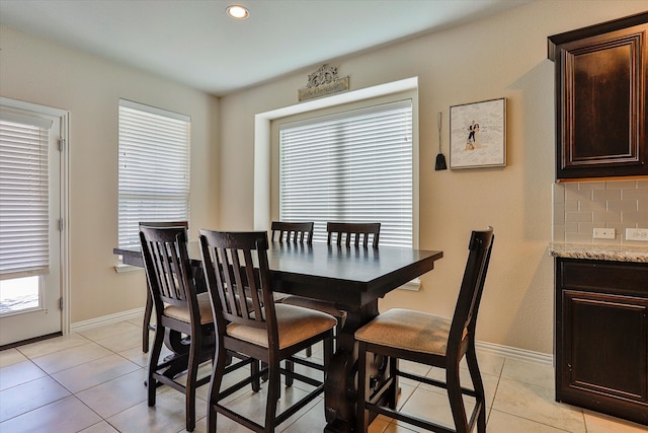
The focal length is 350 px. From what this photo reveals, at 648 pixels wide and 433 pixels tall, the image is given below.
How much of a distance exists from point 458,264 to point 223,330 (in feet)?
6.62

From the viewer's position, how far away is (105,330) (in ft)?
10.9

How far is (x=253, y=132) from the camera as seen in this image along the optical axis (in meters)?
4.28

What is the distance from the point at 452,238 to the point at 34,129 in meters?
3.69

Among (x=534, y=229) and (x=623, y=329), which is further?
(x=534, y=229)

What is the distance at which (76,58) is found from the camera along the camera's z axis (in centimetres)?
326

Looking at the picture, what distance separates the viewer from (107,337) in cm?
313

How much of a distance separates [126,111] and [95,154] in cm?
60

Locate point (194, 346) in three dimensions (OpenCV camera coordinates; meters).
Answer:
(-0.67, 0.67, 1.82)

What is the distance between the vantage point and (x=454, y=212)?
9.55ft

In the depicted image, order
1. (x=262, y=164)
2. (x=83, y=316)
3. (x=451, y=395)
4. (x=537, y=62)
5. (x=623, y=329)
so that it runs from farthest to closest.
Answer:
(x=262, y=164)
(x=83, y=316)
(x=537, y=62)
(x=623, y=329)
(x=451, y=395)

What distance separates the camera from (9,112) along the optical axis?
9.41ft

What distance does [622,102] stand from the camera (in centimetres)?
202

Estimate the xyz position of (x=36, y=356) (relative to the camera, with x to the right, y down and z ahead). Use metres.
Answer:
(-2.23, 1.09, 2.72)

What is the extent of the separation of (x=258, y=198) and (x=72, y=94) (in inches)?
81.8

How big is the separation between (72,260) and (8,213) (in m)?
0.62

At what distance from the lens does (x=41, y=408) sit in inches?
79.0

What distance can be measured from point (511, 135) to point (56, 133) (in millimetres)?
3867

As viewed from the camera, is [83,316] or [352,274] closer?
[352,274]

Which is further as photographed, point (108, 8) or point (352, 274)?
point (108, 8)

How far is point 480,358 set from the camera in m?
2.70

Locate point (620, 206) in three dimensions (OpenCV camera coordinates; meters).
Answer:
(1.93, -0.07, 2.28)

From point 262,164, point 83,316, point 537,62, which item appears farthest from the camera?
point 262,164
